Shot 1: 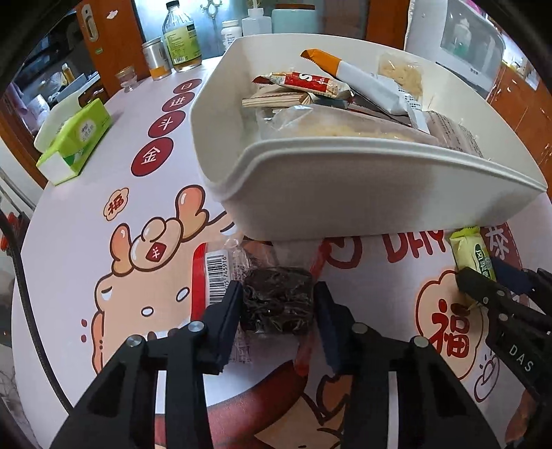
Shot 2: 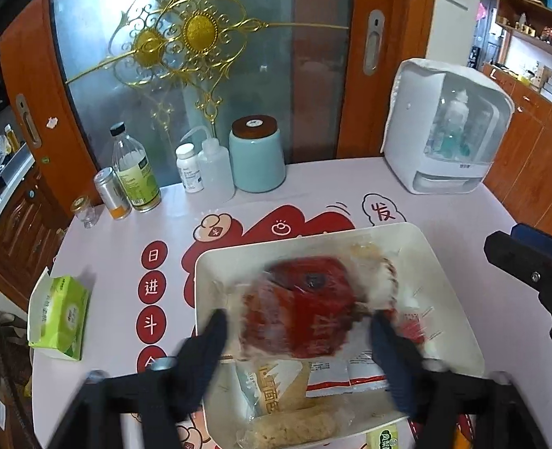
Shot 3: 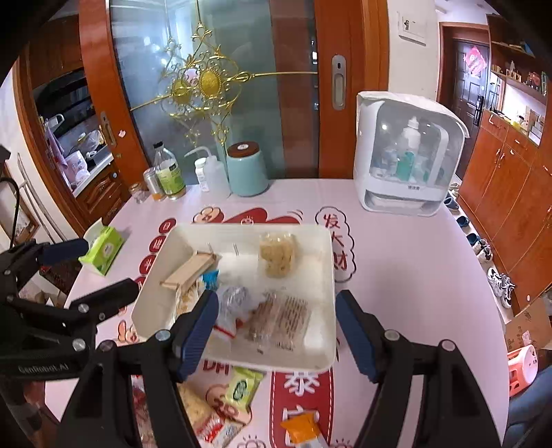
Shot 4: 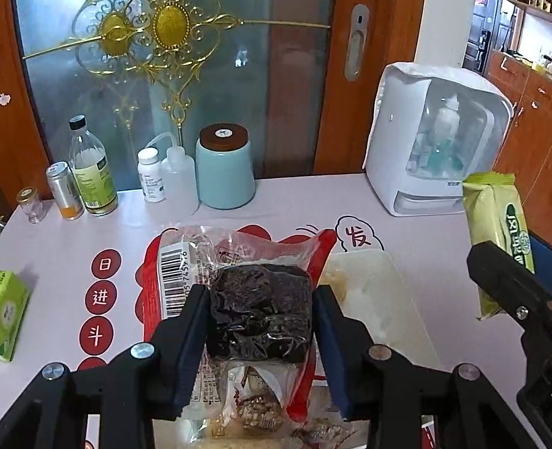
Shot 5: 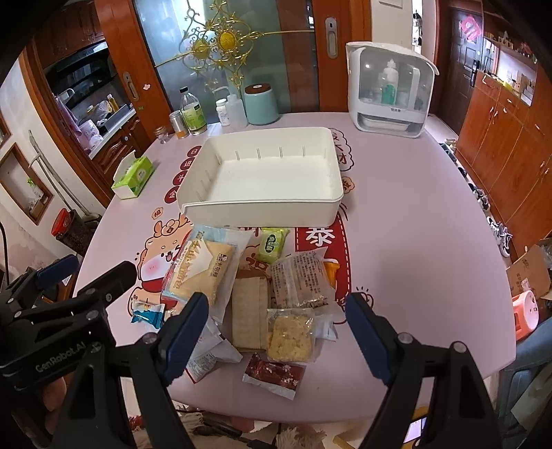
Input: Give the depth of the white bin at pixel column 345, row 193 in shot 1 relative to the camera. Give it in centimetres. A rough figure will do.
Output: The white bin at pixel column 345, row 193 in shot 1 is at a depth of 9 centimeters.
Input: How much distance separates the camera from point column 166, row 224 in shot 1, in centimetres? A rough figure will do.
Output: The estimated depth of point column 166, row 224 in shot 1 from the camera is 15 centimeters.
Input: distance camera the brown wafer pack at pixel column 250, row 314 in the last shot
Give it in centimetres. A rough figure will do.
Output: The z-distance from the camera to the brown wafer pack at pixel column 250, row 314 in the last shot is 29 centimeters.
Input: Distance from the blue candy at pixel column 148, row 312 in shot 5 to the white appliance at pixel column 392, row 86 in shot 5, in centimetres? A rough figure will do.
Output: The white appliance at pixel column 392, row 86 in shot 5 and the blue candy at pixel column 148, row 312 in shot 5 are 82 centimeters apart.
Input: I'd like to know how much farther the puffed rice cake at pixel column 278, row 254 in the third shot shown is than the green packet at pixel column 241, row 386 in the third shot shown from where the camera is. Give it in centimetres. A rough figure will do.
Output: With the green packet at pixel column 241, row 386 in the third shot shown set to zero depth, the puffed rice cake at pixel column 278, row 254 in the third shot shown sits at 12 centimeters.
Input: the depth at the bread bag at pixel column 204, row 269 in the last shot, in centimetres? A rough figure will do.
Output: The bread bag at pixel column 204, row 269 in the last shot has a depth from the camera of 31 centimeters.
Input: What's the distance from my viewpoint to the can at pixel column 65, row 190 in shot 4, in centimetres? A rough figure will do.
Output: As far as I can tell, the can at pixel column 65, row 190 in shot 4 is 48 centimeters from the camera.
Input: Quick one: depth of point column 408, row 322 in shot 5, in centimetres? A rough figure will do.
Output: In camera coordinates, point column 408, row 322 in shot 5 has a depth of 28 centimeters.
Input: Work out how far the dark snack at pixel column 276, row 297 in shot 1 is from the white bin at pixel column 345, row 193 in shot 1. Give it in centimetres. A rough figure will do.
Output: Measured point to point, the dark snack at pixel column 276, row 297 in shot 1 and the white bin at pixel column 345, row 193 in shot 1 are 6 centimeters apart.
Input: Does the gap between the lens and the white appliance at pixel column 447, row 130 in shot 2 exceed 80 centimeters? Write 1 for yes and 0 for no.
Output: 0
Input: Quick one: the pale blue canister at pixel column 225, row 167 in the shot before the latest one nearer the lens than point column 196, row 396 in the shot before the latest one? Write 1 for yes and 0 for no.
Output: 0
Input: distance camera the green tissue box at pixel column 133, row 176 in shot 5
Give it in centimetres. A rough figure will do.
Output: The camera sees the green tissue box at pixel column 133, row 176 in shot 5 at a depth of 51 centimeters.
